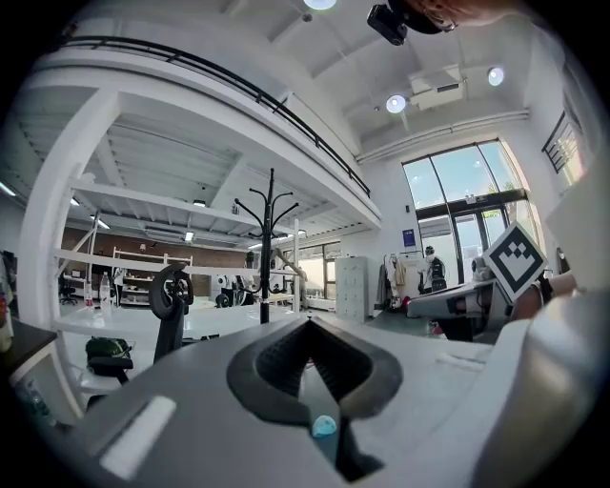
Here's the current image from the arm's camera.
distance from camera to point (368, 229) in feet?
13.3
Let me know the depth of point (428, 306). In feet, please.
0.5
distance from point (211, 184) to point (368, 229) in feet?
13.1
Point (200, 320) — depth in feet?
2.9
